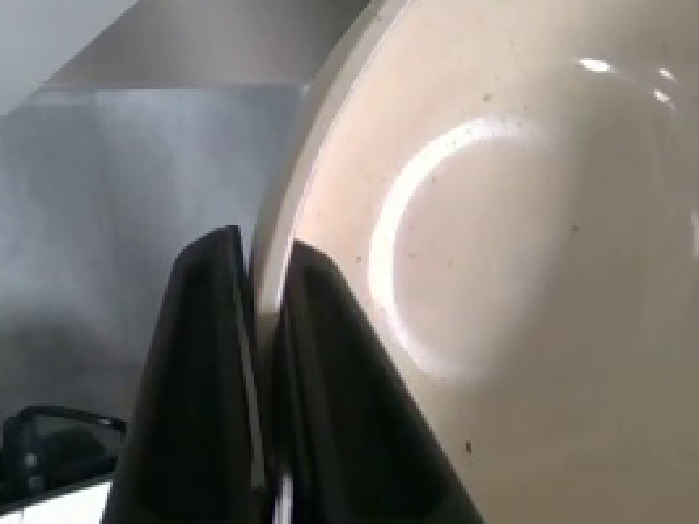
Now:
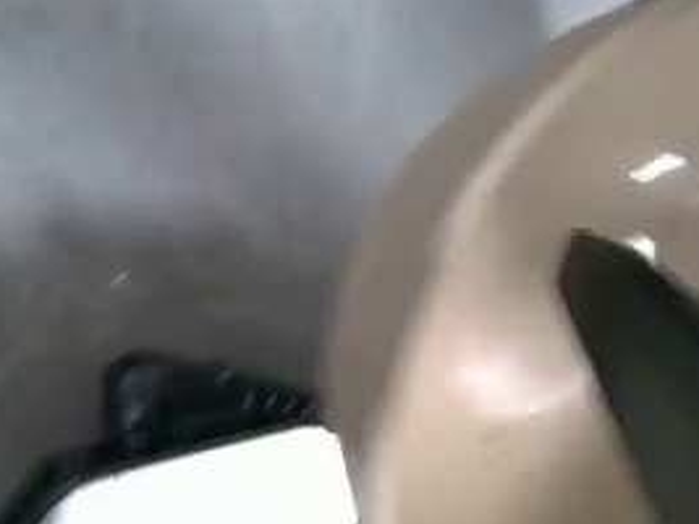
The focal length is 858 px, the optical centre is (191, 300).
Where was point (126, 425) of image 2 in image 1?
[26, 470]
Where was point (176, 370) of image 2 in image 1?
[70, 418]
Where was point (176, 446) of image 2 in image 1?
[67, 484]
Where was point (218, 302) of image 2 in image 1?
[69, 381]
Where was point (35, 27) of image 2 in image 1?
out of view
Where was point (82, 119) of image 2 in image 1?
out of view
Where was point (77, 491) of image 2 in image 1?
out of view
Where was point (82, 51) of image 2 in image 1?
out of view
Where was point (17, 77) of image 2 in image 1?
out of view
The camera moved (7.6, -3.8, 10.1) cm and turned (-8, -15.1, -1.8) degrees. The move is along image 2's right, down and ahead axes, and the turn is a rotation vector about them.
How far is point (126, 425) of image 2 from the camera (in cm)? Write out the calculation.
Match in image 1: (26, 470)
Lens distortion: small
Corrected for the turn = (26, 470) rotated by (8, 15.1, 1.8) degrees = (252, 344)
Parallax in x = 252 - 126 = 126 px
Pixels from centre = 252 - 191 = 61 px
Depth = (focal length * move right - pixels from centre * move ahead) / parallax = (858 * 7.6 - 61 * 10.1) / 126 = (6520.8 - 616.1) / 126 = 5904.7 / 126 = 46.9 cm
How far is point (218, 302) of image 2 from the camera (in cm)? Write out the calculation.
Match in image 1: (69, 381)
Lens distortion: small
Corrected for the turn = (69, 381) rotated by (8, 15.1, 1.8) degrees = (296, 260)
Parallax in x = 296 - 218 = 78 px
Pixels from centre = 296 - 191 = 105 px
Depth = (focal length * move right - pixels from centre * move ahead) / parallax = (858 * 7.6 - 105 * 10.1) / 78 = (6520.8 - 1060.5) / 78 = 5460.3 / 78 = 70.0 cm
